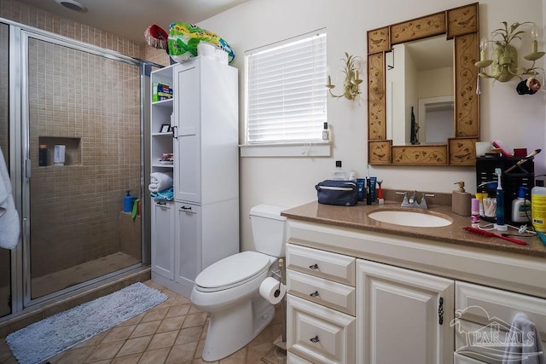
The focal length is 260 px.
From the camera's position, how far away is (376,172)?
1.70 m

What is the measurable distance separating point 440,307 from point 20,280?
2.64m

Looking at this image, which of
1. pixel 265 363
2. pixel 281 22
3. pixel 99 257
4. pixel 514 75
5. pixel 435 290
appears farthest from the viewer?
pixel 99 257

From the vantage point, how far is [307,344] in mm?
1326

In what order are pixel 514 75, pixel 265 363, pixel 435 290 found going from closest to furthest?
pixel 435 290, pixel 514 75, pixel 265 363

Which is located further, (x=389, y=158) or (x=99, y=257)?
(x=99, y=257)

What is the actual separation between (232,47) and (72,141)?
1795 mm

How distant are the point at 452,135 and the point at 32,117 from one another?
9.64ft

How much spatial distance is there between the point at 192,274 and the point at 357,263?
1.46 m

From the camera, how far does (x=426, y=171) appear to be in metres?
1.55

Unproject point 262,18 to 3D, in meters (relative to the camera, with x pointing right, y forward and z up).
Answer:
(-0.09, 2.15, 1.35)

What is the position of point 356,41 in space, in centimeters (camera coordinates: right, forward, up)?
(55, 173, 94)

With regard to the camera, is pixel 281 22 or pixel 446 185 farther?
pixel 281 22

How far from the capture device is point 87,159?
8.59 ft

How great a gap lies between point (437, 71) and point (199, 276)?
6.09ft

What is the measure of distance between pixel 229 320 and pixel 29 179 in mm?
1847

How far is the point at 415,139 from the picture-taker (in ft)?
5.10

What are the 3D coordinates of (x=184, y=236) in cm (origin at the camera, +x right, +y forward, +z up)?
(-73, 216, -45)

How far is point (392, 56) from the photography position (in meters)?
1.62

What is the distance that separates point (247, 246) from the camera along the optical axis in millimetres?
2316

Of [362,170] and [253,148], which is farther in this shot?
[253,148]

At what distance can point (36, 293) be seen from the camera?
198cm

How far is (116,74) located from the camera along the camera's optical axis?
2.66 metres
